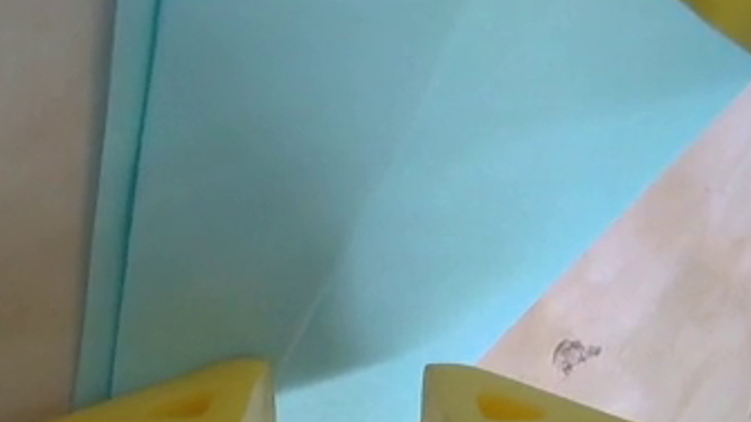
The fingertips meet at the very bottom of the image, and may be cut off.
Prompt: How far ahead, along the approach direction, is the teal-blue paper near 421,84 from the gripper fingers in centimetres?
Response: 1.5cm

Prompt: how much sideways and how much vertical for the gripper to target the teal-blue paper near 421,84
A. right 0.8cm and down 3.0cm B. right 0.8cm and up 3.0cm
Response: B.

